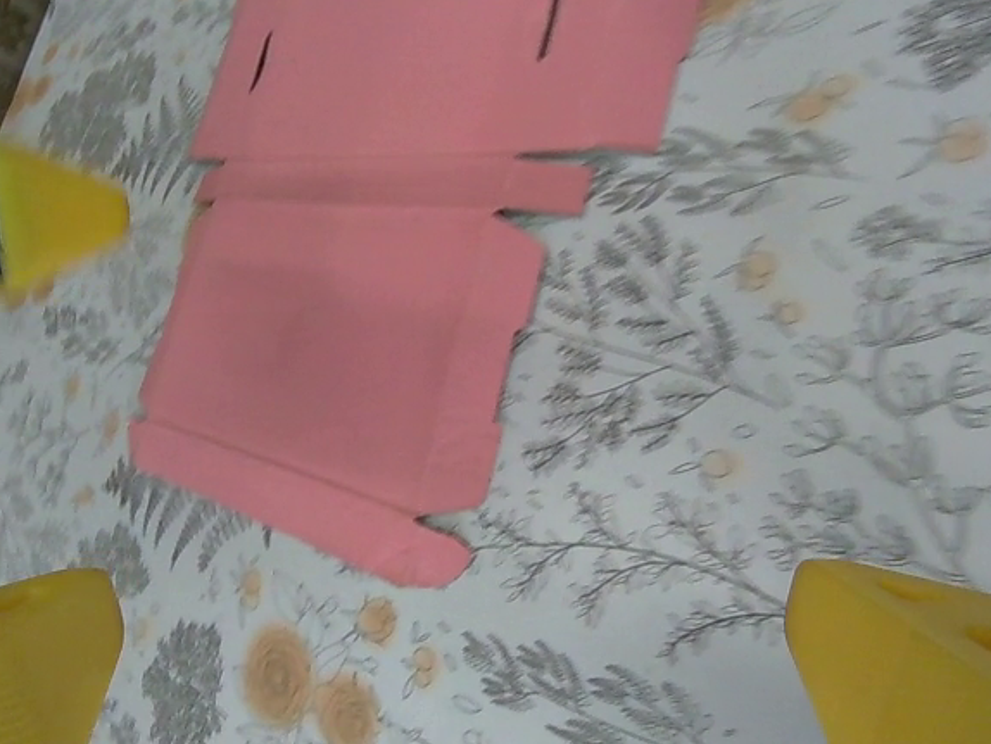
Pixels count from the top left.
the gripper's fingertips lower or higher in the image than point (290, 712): Higher.
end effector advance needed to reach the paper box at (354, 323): 22 centimetres.
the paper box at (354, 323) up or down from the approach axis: Down.
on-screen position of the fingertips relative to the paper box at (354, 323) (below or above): Below.
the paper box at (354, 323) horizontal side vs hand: Left.
